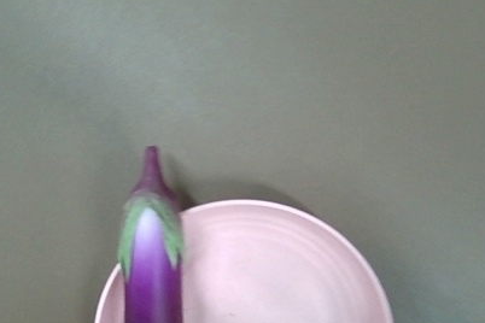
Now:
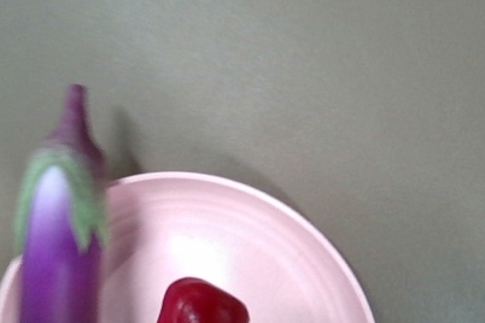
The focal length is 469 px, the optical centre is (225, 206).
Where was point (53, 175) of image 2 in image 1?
[148, 215]
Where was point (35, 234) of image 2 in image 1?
[137, 259]
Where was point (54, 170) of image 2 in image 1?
[148, 212]
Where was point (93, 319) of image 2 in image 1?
[181, 317]
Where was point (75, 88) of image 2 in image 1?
[151, 149]
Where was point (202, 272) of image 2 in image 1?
[248, 272]
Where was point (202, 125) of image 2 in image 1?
[235, 161]
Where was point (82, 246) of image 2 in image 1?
[173, 265]
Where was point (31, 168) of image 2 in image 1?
[130, 212]
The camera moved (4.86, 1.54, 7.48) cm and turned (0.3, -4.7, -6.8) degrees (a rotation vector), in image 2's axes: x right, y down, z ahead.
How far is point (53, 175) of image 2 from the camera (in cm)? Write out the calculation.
Match in image 1: (148, 215)
Lens distortion: small
Corrected for the turn = (148, 215) rotated by (-0.3, 4.7, 6.8) degrees = (186, 211)
Shift in x = 186 - 53 = 133 px
Pixels from centre = 186 - 225 = -39 px
Depth = (focal length * move right - pixels from centre * move ahead) / shift = (469 * 4.86 - (-39) * 7.48) / 133 = (2279.34 - (-291.72)) / 133 = 2571.06 / 133 = 19.3 cm
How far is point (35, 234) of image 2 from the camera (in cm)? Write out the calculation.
Match in image 1: (137, 259)
Lens distortion: small
Corrected for the turn = (137, 259) rotated by (-0.3, 4.7, 6.8) degrees = (170, 252)
Shift in x = 170 - 35 = 135 px
Pixels from centre = 170 - 225 = -55 px
Depth = (focal length * move right - pixels from centre * move ahead) / shift = (469 * 4.86 - (-55) * 7.48) / 135 = (2279.34 - (-411.4)) / 135 = 2690.74 / 135 = 19.9 cm
